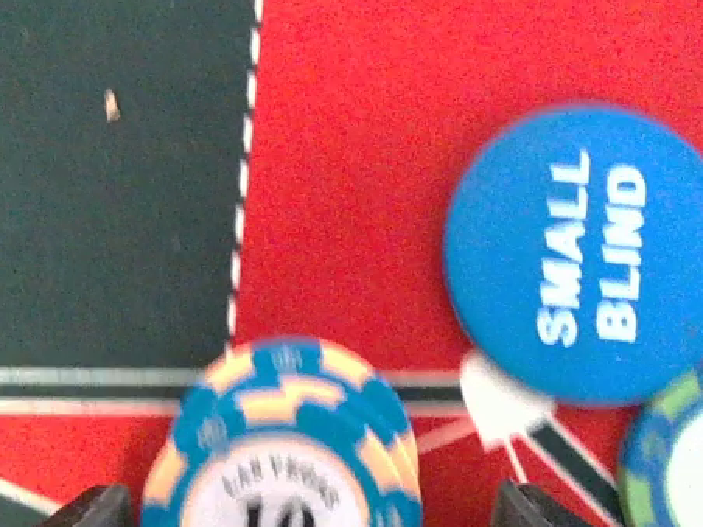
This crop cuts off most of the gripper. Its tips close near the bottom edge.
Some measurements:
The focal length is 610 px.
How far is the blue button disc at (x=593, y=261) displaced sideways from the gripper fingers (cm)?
right 4.5
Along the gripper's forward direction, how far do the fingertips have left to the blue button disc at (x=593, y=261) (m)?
0.020
